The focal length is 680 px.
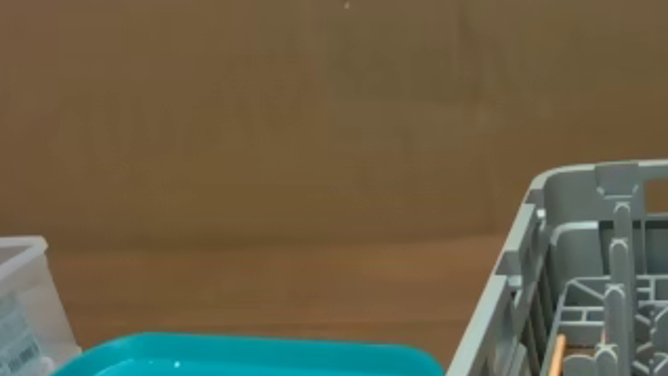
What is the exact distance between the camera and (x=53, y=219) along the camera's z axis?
85.8 centimetres

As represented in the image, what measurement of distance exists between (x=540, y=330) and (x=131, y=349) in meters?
0.325

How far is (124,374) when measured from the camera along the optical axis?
0.537m

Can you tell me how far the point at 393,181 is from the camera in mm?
656

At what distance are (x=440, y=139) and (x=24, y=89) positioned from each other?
1.494ft

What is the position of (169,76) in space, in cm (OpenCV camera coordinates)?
(-15.5, -10.6, 71.5)

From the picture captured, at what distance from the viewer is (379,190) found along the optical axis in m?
0.665

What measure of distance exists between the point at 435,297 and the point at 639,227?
17.4cm

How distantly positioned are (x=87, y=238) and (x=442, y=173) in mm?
446

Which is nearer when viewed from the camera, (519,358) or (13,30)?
(519,358)

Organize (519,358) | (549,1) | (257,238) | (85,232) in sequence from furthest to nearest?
(85,232)
(257,238)
(549,1)
(519,358)

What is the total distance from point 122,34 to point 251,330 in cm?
33.2

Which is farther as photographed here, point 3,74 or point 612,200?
point 3,74

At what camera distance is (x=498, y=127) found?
59.4cm

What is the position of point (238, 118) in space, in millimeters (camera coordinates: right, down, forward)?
(-89, -66, 701)

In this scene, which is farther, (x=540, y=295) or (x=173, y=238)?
(x=173, y=238)

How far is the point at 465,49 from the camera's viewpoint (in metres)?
0.583

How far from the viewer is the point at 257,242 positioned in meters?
0.749

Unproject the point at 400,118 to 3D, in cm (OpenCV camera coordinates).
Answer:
(6.2, -6.3, 63.0)

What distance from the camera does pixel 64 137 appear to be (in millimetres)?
800

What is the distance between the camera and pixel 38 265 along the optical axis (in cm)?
53.1

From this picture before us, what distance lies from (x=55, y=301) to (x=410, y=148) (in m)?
0.316

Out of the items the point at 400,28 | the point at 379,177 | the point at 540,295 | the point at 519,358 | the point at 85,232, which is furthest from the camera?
the point at 85,232
